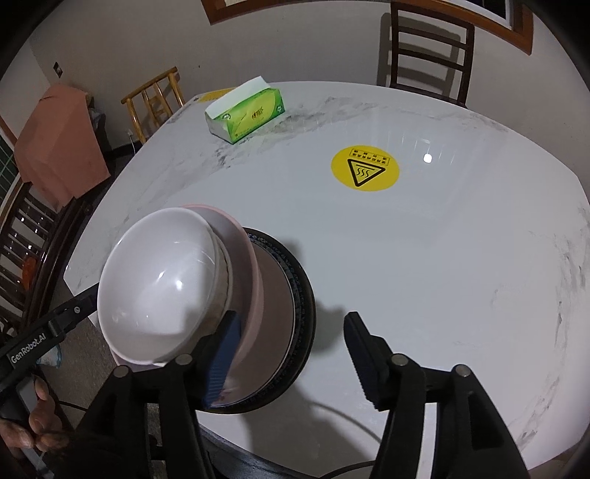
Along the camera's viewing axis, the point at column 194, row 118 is 48.4 centimeters out.
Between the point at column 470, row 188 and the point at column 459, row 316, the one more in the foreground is the point at column 459, row 316.
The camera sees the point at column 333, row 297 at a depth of 22.2 centimeters.
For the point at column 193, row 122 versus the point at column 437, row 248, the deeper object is the point at column 193, row 122.
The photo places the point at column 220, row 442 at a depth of 19.4 centimeters.
